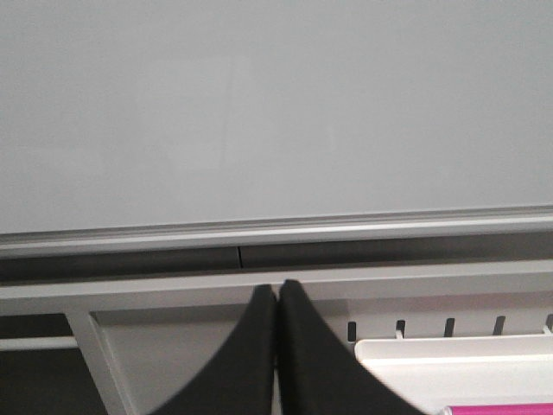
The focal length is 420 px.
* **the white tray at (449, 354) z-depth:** 36.8cm
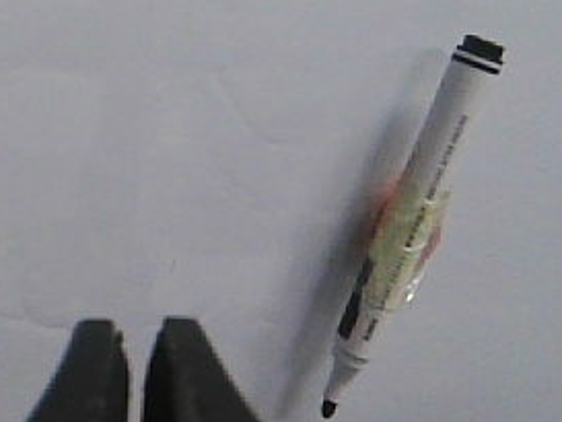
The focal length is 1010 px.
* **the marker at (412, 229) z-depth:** 34.4cm
